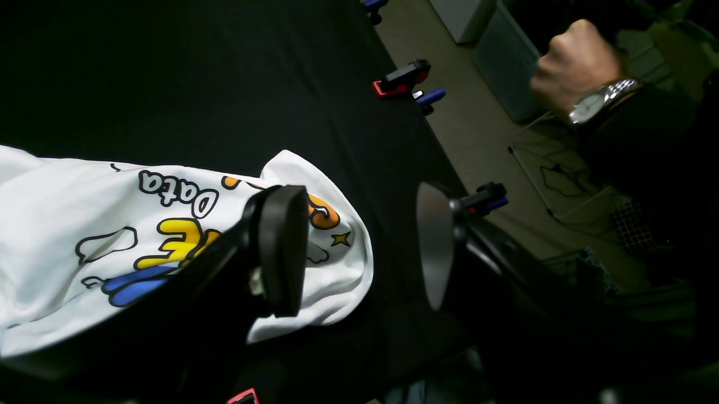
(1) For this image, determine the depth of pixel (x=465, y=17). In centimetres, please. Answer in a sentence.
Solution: Pixel (x=465, y=17) is at a depth of 202.5 centimetres.
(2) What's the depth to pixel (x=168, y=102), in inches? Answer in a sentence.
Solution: In camera coordinates, pixel (x=168, y=102) has a depth of 16.0 inches.
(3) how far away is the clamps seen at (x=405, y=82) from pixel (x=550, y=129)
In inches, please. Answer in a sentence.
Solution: The straight-line distance between pixel (x=550, y=129) and the clamps seen at (x=405, y=82) is 79.4 inches.
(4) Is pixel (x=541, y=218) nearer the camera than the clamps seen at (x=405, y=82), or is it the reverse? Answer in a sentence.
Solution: Comparing pixel (x=541, y=218) with the clamps seen at (x=405, y=82), the nearer to the camera is the clamps seen at (x=405, y=82).
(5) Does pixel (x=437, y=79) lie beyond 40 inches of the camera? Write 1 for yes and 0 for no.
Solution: 1
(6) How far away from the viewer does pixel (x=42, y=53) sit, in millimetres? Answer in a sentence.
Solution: In this image, the depth of pixel (x=42, y=53) is roughly 380 millimetres.
